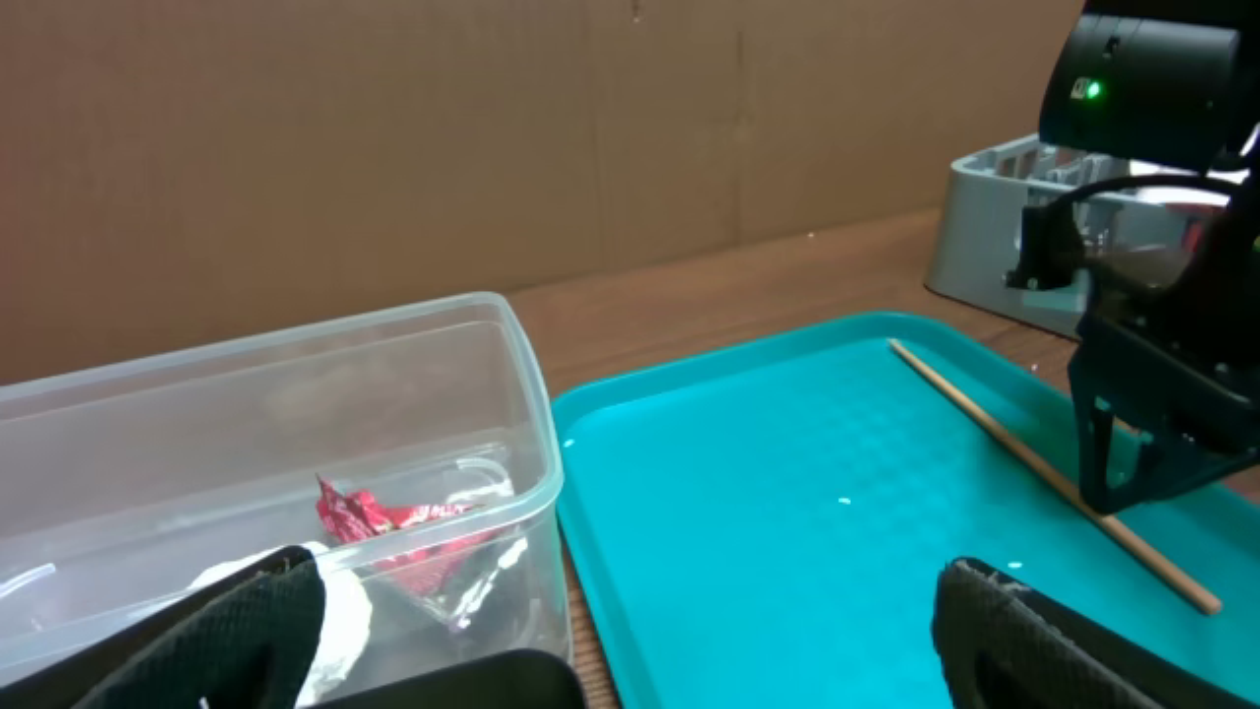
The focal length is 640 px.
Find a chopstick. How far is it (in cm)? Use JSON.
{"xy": [1117, 528], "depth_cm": 30.3}
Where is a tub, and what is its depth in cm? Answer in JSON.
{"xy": [396, 434], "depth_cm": 37.8}
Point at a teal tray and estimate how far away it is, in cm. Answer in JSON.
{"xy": [788, 515], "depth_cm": 33.5}
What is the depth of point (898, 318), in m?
0.47
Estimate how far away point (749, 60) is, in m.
0.58
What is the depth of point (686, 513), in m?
0.34
